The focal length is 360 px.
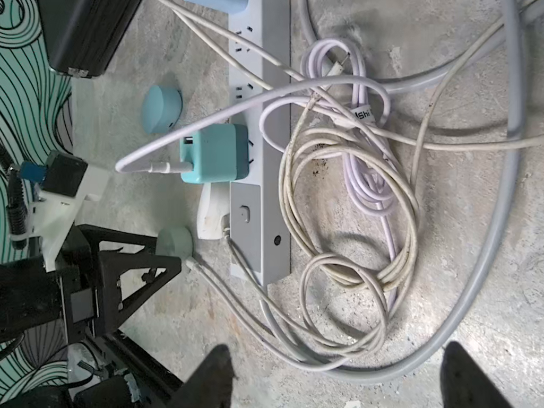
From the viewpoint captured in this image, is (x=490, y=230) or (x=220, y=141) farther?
(x=220, y=141)

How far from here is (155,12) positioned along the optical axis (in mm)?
441

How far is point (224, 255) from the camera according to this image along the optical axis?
0.377 m

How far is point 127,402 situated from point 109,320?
22.4cm

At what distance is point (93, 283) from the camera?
355 mm

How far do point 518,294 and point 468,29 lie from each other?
0.143 meters

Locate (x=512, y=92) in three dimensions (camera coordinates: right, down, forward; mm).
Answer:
(129, -55, 169)

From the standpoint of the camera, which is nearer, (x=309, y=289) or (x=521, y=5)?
(x=521, y=5)

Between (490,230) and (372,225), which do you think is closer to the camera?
(490,230)

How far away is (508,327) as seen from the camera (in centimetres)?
19.1

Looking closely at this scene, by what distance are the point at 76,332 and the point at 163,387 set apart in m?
0.189

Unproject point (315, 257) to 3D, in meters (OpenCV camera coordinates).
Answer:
(0.034, 0.035, 0.266)

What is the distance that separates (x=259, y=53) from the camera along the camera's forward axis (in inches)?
10.68

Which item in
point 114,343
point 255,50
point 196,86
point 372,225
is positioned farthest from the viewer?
point 114,343

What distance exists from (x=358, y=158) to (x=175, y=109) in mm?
258

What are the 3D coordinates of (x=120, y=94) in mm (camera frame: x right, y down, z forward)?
(-207, -147, 527)

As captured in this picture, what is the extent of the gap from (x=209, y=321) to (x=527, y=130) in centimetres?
34.4

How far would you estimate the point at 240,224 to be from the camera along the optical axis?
0.309 metres

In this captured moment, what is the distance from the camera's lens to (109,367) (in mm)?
595

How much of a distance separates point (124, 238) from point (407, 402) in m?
0.314

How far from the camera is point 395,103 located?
0.733 feet

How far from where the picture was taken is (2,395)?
2.504ft

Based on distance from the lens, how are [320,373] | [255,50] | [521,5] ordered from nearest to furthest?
[521,5] < [255,50] < [320,373]
